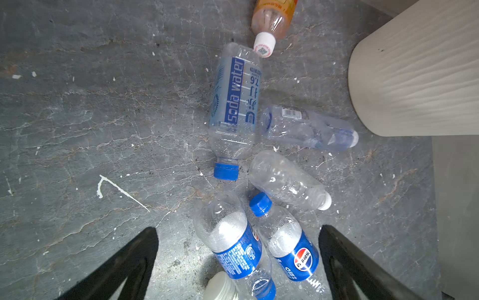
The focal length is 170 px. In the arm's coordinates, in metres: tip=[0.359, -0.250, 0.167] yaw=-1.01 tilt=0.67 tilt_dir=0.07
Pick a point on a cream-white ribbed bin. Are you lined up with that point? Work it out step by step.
Cream-white ribbed bin: pixel (413, 75)
Going straight down, the gripper lands at: (199, 193)
Offset right in the image ~ 0.304 m
Offset up in the image ~ 0.164 m
Image right, in the arm's axes = (cos(yaw), sin(yaw)) = (cos(-1.01), sin(-1.01)) = (0.532, -0.847)
Image up, in the arm's axes = (-sin(yaw), cos(yaw)) = (0.847, 0.532)
Move = offset right * image right + offset up * image up = 0.304 * (0.532, -0.847) + 0.164 * (0.847, 0.532) = (0.301, -0.170) m
Target = tip + move = (0.359, -0.250) + (0.301, -0.170) = (0.660, -0.420) m
Distance to move = sqrt(0.301**2 + (-0.170)**2) = 0.346 m
Lined up (within 0.02 m)? 0.346 >= 0.02, so no
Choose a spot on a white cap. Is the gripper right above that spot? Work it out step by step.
White cap: pixel (265, 42)
Going straight down, the gripper lands at: (199, 193)
Offset right in the image ~ 0.080 m
Offset up in the image ~ 0.201 m
Image right, in the arm's axes = (cos(yaw), sin(yaw)) = (cos(-1.01), sin(-1.01)) = (0.532, -0.847)
Image up, in the arm's axes = (-sin(yaw), cos(yaw)) = (0.847, 0.532)
Move = offset right * image right + offset up * image up = 0.080 * (0.532, -0.847) + 0.201 * (0.847, 0.532) = (0.213, 0.039) m
Target = tip + move = (0.359, -0.250) + (0.213, 0.039) = (0.572, -0.211) m
Distance to move = sqrt(0.213**2 + 0.039**2) = 0.217 m
Lined up (within 0.02 m)? 0.217 >= 0.02, so no
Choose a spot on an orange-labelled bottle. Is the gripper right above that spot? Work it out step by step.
Orange-labelled bottle: pixel (273, 11)
Going straight down, the gripper lands at: (199, 193)
Offset right in the image ~ 0.087 m
Offset up in the image ~ 0.236 m
Image right, in the arm's axes = (cos(yaw), sin(yaw)) = (cos(-1.01), sin(-1.01)) = (0.532, -0.847)
Image up, in the arm's axes = (-sin(yaw), cos(yaw)) = (0.847, 0.532)
Move = offset right * image right + offset up * image up = 0.087 * (0.532, -0.847) + 0.236 * (0.847, 0.532) = (0.246, 0.052) m
Target = tip + move = (0.359, -0.250) + (0.246, 0.052) = (0.605, -0.198) m
Distance to move = sqrt(0.246**2 + 0.052**2) = 0.251 m
Lined up (within 0.02 m)? 0.251 >= 0.02, so no
